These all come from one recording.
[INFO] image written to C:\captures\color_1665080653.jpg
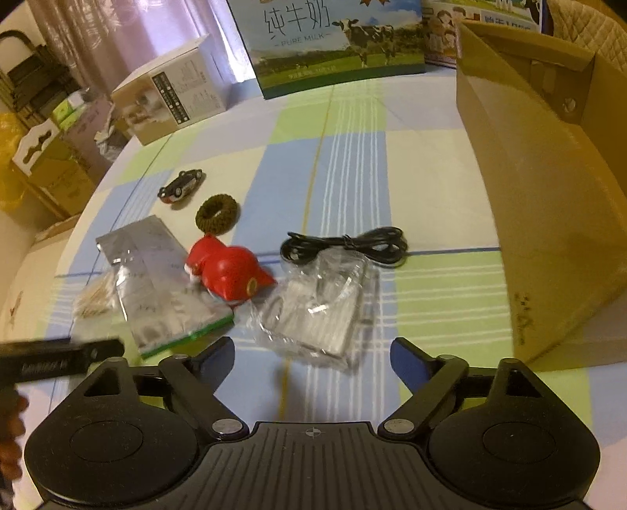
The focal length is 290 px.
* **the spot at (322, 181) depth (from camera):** 0.283 m
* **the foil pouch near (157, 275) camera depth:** 0.215 m
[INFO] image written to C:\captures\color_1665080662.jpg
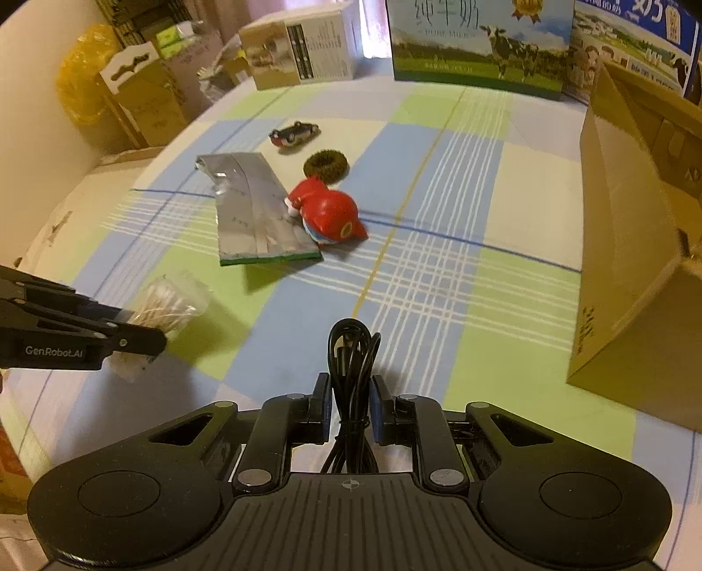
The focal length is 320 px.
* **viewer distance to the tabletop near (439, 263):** 0.247 m
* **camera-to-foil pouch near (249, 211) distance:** 0.249 m
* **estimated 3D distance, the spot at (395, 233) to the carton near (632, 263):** 0.187 m
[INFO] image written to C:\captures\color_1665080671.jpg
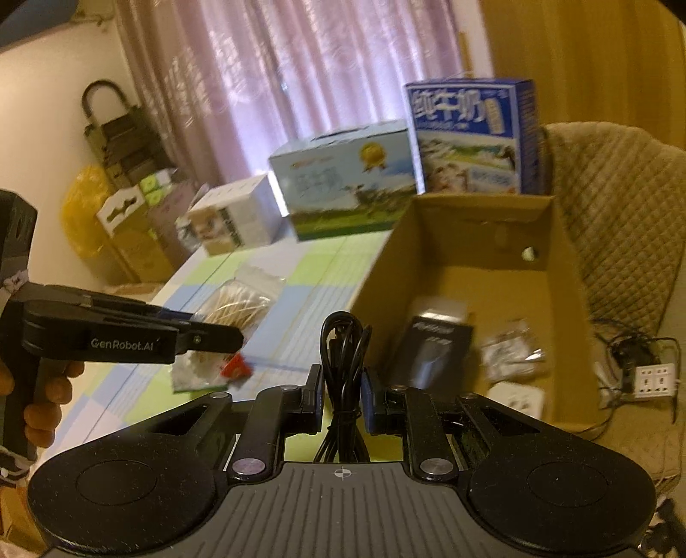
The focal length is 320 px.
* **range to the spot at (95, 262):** 1.445 m
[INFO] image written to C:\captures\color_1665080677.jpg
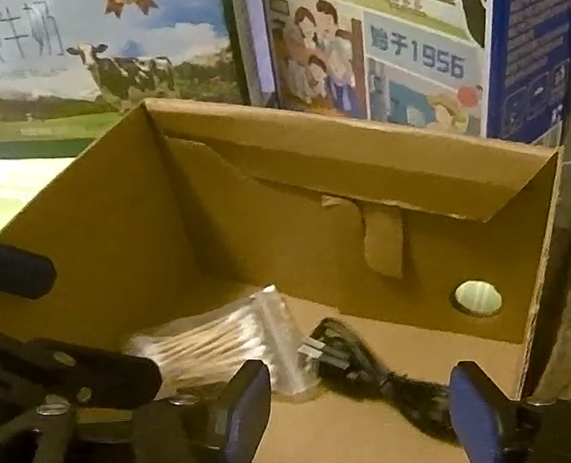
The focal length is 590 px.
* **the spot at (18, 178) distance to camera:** 0.511 m
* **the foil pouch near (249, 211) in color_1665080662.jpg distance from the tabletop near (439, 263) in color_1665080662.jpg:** 0.155 m
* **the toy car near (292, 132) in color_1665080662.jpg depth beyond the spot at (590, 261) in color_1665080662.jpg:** 0.150 m
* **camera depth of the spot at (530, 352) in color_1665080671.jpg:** 0.315 m
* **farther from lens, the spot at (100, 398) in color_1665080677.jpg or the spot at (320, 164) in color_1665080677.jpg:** the spot at (320, 164) in color_1665080677.jpg
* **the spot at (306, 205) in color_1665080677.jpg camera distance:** 0.296 m
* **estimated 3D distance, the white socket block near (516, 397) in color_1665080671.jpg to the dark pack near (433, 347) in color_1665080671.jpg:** 0.107 m
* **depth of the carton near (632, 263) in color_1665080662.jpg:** 0.119 m
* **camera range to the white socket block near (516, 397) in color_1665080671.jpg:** 0.274 m
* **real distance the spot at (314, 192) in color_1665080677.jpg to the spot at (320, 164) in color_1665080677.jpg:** 0.019 m
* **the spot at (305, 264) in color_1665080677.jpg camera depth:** 0.330 m
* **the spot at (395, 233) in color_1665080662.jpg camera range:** 0.269 m
